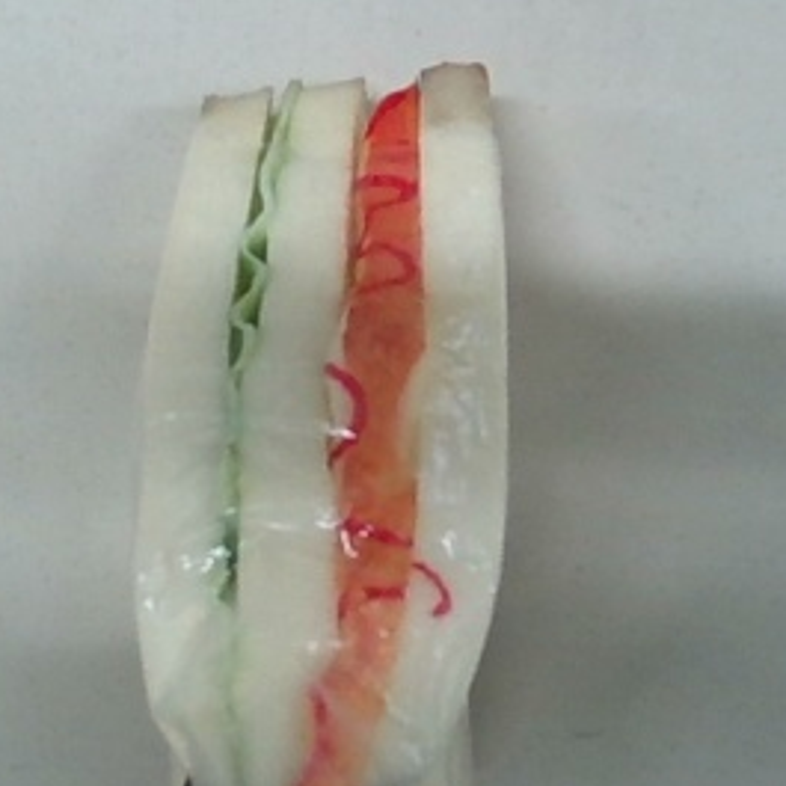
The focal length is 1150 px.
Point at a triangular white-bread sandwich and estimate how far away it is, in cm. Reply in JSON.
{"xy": [321, 372], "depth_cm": 14.0}
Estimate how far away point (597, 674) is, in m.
0.229
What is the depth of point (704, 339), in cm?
21.1
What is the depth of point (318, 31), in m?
0.198
